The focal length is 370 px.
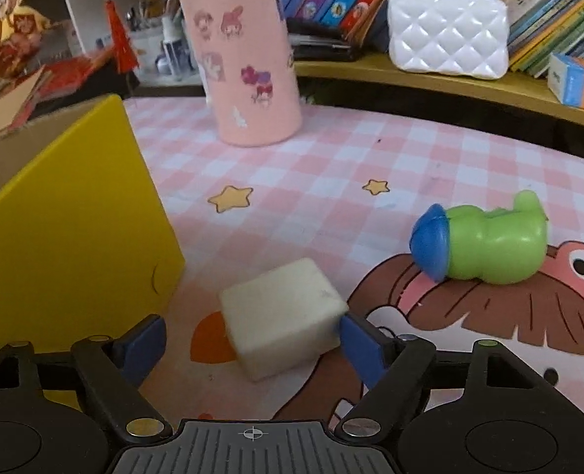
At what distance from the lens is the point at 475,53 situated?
0.291m

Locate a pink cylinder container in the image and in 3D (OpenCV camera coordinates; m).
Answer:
[241, 58], at (-0.039, -0.146, 0.276)

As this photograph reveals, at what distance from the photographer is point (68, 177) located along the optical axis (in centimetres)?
12.3

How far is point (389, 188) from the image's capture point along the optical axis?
10.26 inches

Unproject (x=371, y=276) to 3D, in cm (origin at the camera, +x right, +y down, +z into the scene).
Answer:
(4.5, 2.2, 20.3)

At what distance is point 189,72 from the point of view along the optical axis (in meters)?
0.562

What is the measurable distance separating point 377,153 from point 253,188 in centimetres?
10.9

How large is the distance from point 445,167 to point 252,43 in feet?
0.604

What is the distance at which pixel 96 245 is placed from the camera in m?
0.141

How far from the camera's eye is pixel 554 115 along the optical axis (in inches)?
10.70

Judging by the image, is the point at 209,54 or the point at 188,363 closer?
the point at 188,363

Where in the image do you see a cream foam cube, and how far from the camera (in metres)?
(283,315), 0.157 metres

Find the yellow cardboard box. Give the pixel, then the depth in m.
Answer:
(46,236), 0.112 m

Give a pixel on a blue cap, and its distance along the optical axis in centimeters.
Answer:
(430, 243), 17.4 centimeters

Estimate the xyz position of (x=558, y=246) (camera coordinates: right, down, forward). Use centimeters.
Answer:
(17.6, 0.7, 19.6)

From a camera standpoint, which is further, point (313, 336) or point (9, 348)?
point (313, 336)

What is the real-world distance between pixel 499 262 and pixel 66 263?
197mm

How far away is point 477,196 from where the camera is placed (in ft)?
0.794

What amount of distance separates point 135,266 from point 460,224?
6.39 inches

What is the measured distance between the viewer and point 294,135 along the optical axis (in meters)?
0.339

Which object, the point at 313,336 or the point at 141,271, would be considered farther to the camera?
the point at 141,271
